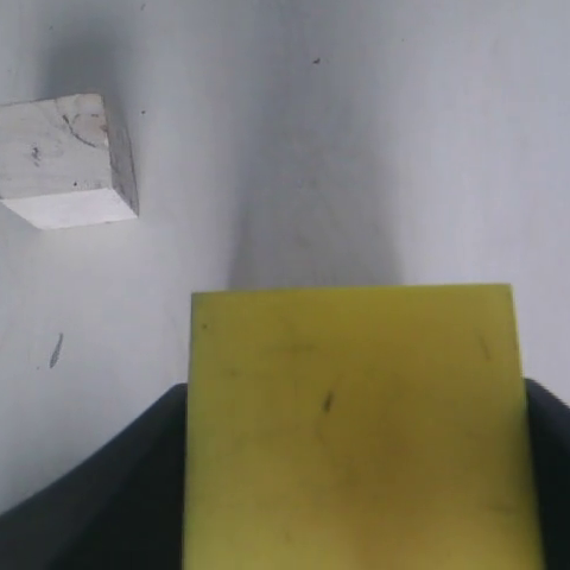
Robot, how far forward along the gripper's pointing direction is the smallest bare wood cube from your fingertips?
12.4 cm.
Before approaching the smallest bare wood cube, how far must I move horizontally and vertically to be lined up?
Left 10.8 cm; up 3.6 cm.
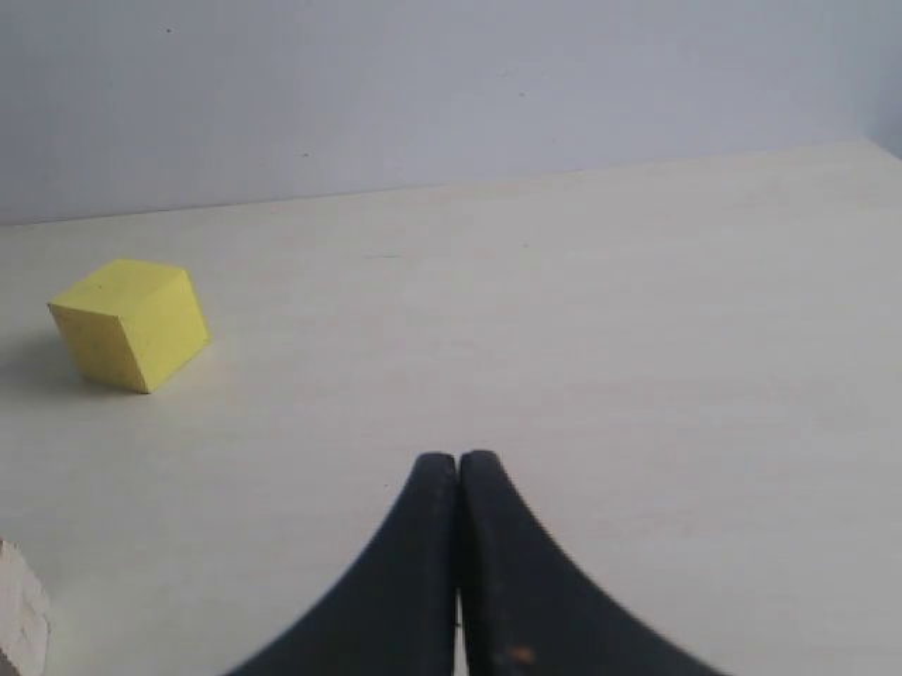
Robot, how far forward along the gripper's pointing direction is the yellow cube at <130, 320> from your fingertips?
29.4 cm.
Before approaching the smallest bare wood cube at <23, 599>, how far must I move horizontally and vertically to be lined up?
Left 17.9 cm; down 14.3 cm.
